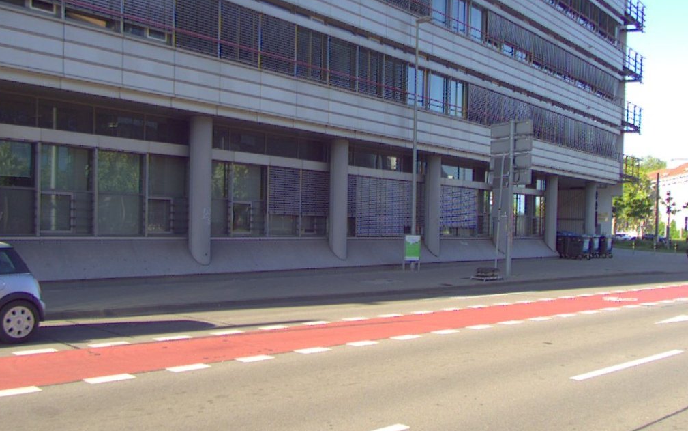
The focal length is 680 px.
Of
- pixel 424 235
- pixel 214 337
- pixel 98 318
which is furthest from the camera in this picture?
pixel 424 235

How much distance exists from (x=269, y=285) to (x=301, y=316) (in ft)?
15.6

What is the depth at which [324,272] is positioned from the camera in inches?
854

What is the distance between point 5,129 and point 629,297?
1531cm

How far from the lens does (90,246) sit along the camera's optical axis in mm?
15899

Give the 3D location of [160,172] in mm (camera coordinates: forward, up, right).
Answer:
(18180, 1134, -5040)

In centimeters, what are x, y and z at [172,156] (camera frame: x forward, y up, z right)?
(1854, 160, -478)

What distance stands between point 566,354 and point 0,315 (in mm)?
7526

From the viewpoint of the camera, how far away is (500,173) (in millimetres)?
25163

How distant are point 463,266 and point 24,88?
1719 centimetres

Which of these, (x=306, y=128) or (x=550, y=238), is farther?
(x=550, y=238)

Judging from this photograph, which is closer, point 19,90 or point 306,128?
point 19,90

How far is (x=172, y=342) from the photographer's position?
916 cm

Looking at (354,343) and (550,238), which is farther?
(550,238)

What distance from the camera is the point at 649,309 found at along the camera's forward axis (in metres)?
14.6

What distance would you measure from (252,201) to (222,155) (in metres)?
1.90

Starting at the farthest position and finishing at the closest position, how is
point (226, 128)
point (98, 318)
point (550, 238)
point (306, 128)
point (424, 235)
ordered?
point (550, 238), point (424, 235), point (306, 128), point (226, 128), point (98, 318)

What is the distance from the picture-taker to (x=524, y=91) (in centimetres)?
3226

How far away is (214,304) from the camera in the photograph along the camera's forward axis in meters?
14.1

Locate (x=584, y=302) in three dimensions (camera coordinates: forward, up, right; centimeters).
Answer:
(1599, -192, 541)

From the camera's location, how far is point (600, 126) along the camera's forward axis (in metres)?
40.3

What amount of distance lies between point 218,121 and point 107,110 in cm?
364

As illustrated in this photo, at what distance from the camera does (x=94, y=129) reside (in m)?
16.4
